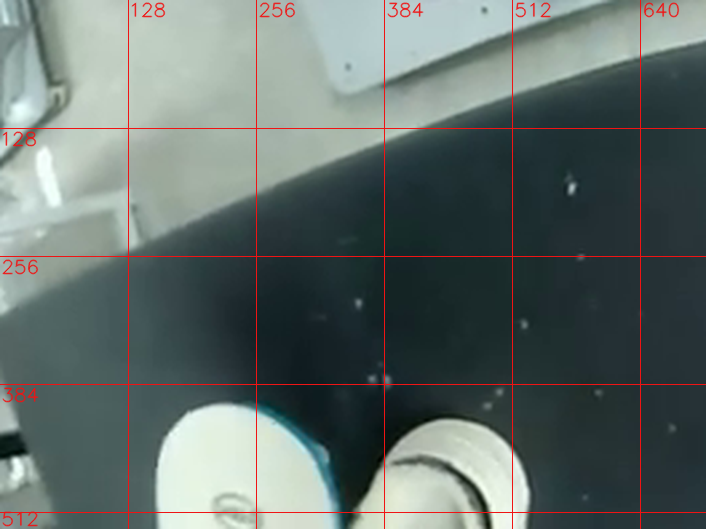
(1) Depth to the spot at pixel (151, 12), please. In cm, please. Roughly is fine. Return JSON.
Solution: {"answer_cm": 132}
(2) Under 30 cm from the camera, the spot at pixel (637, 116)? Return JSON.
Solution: {"answer": true}
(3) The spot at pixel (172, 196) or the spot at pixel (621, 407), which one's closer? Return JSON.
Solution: {"answer": "spot at pixel (621, 407)"}
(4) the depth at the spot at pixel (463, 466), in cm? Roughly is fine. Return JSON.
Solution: {"answer_cm": 24}
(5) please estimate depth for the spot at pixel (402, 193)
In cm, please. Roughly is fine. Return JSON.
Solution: {"answer_cm": 26}
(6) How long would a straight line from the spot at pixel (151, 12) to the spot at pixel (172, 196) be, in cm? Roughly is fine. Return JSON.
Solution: {"answer_cm": 51}
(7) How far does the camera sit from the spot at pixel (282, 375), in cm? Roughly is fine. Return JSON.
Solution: {"answer_cm": 33}
